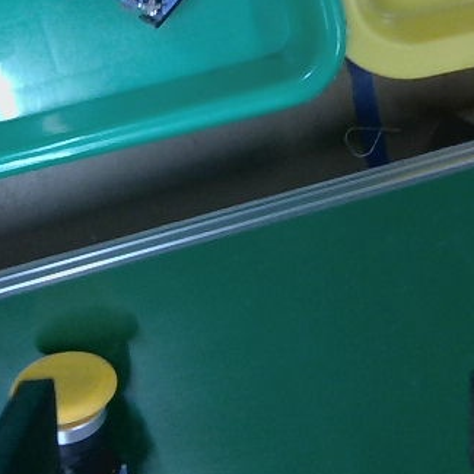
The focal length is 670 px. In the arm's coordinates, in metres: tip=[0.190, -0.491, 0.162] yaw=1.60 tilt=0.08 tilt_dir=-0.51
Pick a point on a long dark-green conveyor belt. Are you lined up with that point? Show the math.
Long dark-green conveyor belt: at (295, 353)
Where the gripper would land: (252, 258)
Gap right in the picture: about 0.016 m
Gap up in the picture: about -0.040 m
Picture right, in the arm's axes = (cos(yaw), sin(yaw)) = (cos(1.60), sin(1.60)) = (-0.029, 1.000)
Picture up, in the arm's axes = (-sin(yaw), cos(yaw)) = (-1.000, -0.029)
Move = gap right * picture right + gap up * picture up = 0.016 * (-0.029, 1.000) + (-0.040) * (-1.000, -0.029) = (0.040, 0.017) m
Target = tip + move = (0.190, -0.491) + (0.040, 0.017) = (0.230, -0.474) m
Distance to move = sqrt(0.040^2 + 0.017^2) = 0.043 m
Lined up (within 0.02 m)? 0.043 >= 0.02, so no
